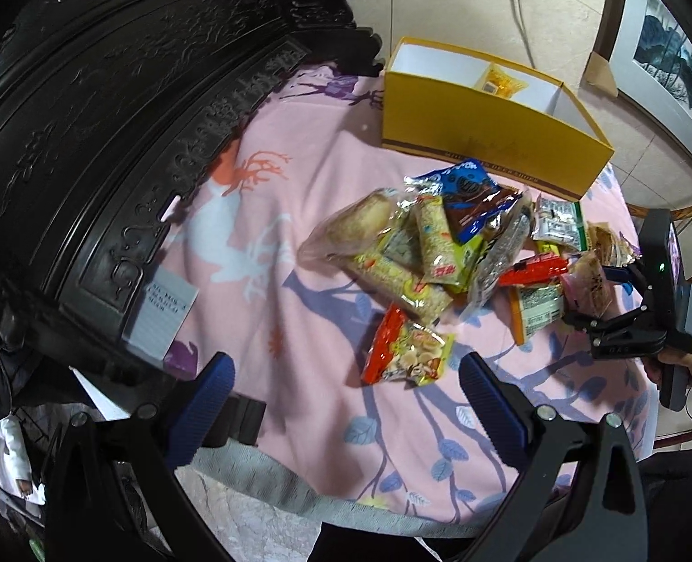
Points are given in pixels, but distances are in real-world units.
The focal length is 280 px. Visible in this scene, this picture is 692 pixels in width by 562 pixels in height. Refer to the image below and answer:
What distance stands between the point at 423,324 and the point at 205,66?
1.403ft

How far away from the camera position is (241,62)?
1.076 ft

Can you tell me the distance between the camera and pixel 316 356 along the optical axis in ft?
0.80

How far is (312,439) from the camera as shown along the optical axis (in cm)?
19.2

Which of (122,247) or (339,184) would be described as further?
(339,184)

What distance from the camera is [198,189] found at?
33.8cm

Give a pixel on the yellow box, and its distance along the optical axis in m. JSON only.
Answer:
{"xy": [482, 136], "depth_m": 0.291}

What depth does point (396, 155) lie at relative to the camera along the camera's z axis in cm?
35.8

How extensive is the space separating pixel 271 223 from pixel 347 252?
0.10 m

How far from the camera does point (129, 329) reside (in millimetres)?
254

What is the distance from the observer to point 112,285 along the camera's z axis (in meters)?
0.20

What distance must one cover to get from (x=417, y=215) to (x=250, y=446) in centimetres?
26.9

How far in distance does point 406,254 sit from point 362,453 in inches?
7.44

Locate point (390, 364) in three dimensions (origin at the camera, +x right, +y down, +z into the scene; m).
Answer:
(0.037, 0.069, 0.221)

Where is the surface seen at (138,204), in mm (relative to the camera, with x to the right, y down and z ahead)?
(-220, -80, 227)

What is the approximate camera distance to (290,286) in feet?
0.84

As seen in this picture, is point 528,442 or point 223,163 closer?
point 528,442

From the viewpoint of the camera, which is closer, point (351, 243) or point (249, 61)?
point (351, 243)
